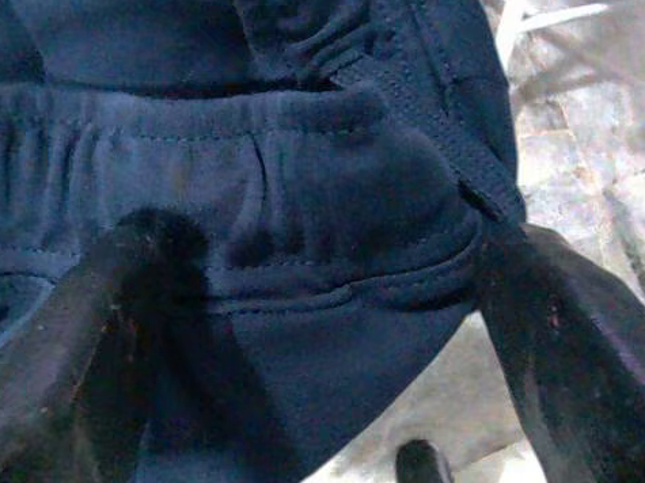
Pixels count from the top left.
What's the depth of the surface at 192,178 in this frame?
That's 96 millimeters.
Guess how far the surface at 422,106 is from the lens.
It's about 105 millimeters away.
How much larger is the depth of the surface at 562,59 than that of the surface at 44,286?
749 millimeters behind.
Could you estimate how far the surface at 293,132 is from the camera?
Roughly 95 millimeters from the viewpoint.
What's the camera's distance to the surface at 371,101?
Roughly 95 millimeters.
